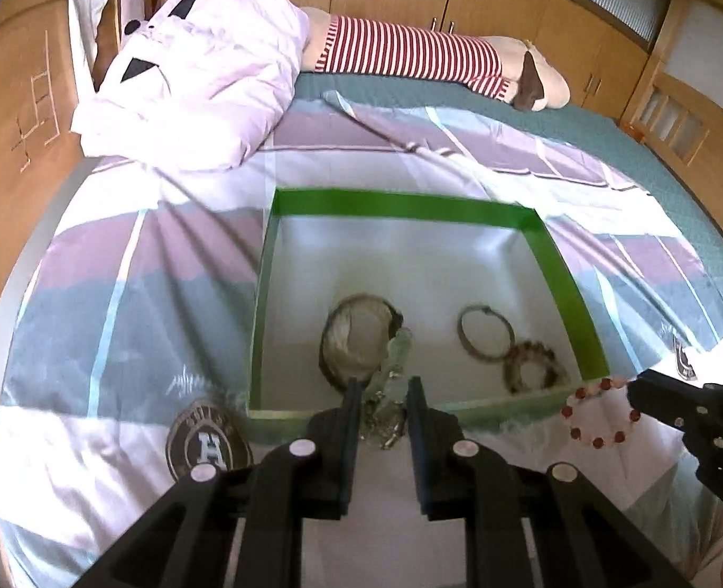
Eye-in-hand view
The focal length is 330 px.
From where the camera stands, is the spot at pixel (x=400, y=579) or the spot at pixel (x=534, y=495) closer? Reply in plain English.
Between the spot at pixel (x=400, y=579) and the spot at pixel (x=534, y=495), the one more in the foreground is the spot at pixel (x=534, y=495).
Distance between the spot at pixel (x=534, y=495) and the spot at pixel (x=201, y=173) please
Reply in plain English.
Measured in 3D, the distance from the spot at pixel (x=534, y=495) to the spot at pixel (x=201, y=173) is 49.6 centimetres.
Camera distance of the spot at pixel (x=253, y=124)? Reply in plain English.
Seen from the camera, the spot at pixel (x=253, y=124) lies at a depth of 41.4 centimetres.
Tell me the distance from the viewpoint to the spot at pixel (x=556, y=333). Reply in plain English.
The spot at pixel (x=556, y=333) sits 27.9 centimetres from the camera.
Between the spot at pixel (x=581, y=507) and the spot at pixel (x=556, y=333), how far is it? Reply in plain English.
The distance separating the spot at pixel (x=556, y=333) and the spot at pixel (x=581, y=507) is roughly 27.7 centimetres.
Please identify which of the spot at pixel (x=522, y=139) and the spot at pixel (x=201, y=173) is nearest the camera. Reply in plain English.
Between the spot at pixel (x=522, y=139) and the spot at pixel (x=201, y=173), the one closer to the camera is the spot at pixel (x=201, y=173).
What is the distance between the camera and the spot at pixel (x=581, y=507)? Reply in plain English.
In camera coordinates, the spot at pixel (x=581, y=507) has a depth of 4.5 centimetres.
